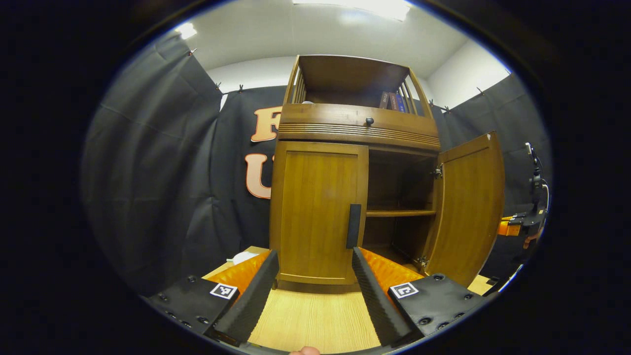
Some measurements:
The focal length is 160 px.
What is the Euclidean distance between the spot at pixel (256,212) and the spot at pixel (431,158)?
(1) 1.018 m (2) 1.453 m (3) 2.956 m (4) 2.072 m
(1) 1.018 m
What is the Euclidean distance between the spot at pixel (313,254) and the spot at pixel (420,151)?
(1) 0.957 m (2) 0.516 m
(2) 0.516 m
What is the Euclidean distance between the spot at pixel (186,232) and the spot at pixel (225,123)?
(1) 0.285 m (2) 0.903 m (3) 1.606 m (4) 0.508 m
(2) 0.903 m
